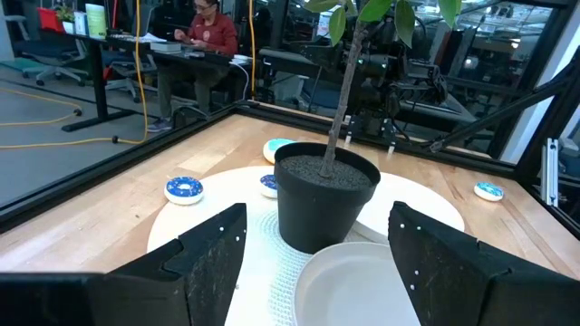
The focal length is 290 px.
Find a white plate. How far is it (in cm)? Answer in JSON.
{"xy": [349, 292], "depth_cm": 29.4}
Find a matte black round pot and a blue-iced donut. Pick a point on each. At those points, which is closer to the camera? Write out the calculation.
Matte black round pot: pixel (319, 208), depth ≈ 30.1 cm
Blue-iced donut: pixel (184, 188), depth ≈ 38.8 cm
Compare the depths: 30.1 < 38.8
Answer: matte black round pot
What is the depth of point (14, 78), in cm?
332.1
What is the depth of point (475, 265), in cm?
6.5
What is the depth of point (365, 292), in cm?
29.8
